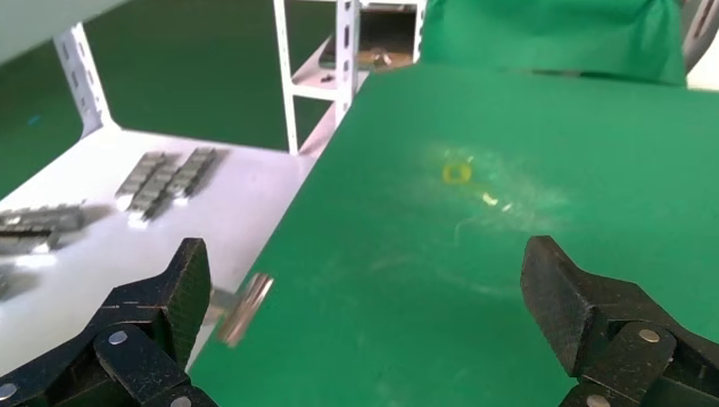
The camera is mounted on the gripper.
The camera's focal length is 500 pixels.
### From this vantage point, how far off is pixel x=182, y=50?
It's roughly 314.2 centimeters from the lens.

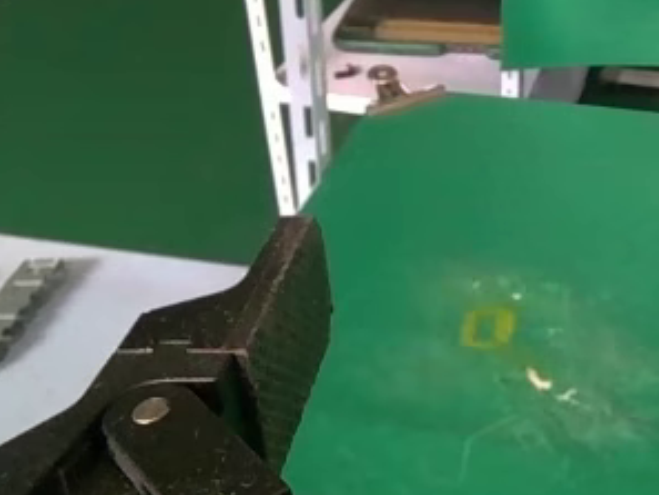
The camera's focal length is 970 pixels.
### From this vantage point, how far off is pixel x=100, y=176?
It's roughly 252.5 centimeters from the lens.

